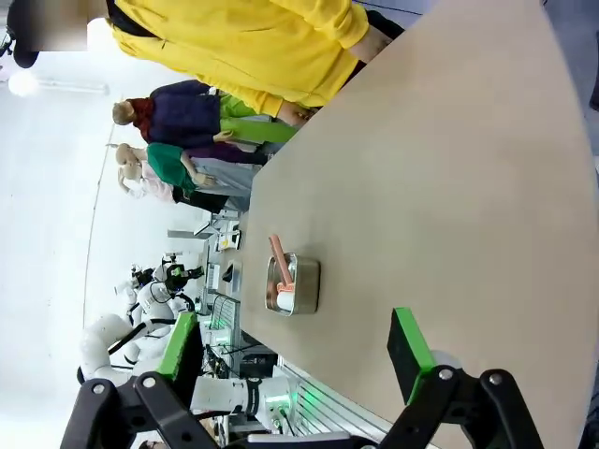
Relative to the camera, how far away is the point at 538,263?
257 millimetres

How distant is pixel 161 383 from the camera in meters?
0.091

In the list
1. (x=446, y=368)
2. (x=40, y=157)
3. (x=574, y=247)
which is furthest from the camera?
(x=40, y=157)

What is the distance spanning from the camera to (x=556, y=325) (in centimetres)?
22.7

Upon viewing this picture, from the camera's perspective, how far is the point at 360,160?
585 mm

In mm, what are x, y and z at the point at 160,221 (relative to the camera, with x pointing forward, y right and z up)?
(4087, -1777, 113)

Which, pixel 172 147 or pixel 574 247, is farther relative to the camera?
pixel 172 147

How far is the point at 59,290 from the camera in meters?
3.449

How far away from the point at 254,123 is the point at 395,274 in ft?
7.735

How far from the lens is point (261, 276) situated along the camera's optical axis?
1046mm

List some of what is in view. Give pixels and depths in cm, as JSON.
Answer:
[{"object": "pan", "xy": [291, 283], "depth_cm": 67.4}, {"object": "table", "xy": [422, 168], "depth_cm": 43.1}]

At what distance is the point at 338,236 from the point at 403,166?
20.3cm

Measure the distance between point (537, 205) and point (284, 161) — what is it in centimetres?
80.8

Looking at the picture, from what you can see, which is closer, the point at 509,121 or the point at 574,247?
the point at 574,247

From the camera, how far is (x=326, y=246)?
665 millimetres

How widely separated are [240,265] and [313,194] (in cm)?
145.2

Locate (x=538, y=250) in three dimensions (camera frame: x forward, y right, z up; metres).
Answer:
(0.259, 0.219, -0.018)

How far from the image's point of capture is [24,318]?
125.76 inches
